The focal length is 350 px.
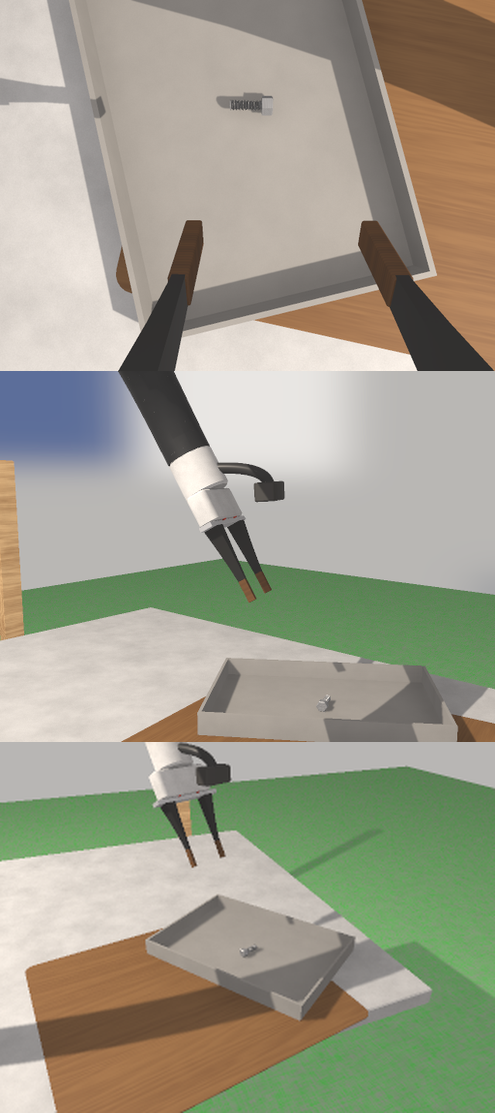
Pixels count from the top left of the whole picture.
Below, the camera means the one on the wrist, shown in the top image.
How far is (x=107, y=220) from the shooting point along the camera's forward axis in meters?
0.257

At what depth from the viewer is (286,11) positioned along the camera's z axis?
10.24 inches

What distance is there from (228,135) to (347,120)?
0.087m

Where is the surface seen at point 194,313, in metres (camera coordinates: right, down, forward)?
(-0.038, 0.091, 0.247)

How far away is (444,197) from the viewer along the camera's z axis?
0.253 m

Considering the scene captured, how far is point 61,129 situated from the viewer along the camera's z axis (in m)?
0.261

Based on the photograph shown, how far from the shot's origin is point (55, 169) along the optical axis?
260 mm

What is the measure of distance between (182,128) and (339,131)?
0.115m

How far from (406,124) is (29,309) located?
1.012 feet

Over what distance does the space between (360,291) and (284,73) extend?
0.162 metres

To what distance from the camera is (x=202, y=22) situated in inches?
10.25

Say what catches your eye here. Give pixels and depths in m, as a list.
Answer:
- tray [248, 162]: 0.254 m
- bolt [255, 105]: 0.246 m

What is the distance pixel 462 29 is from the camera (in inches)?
10.26

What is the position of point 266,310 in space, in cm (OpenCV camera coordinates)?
(1.3, 8.1, 22.4)

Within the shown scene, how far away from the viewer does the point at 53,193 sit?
25.9 cm
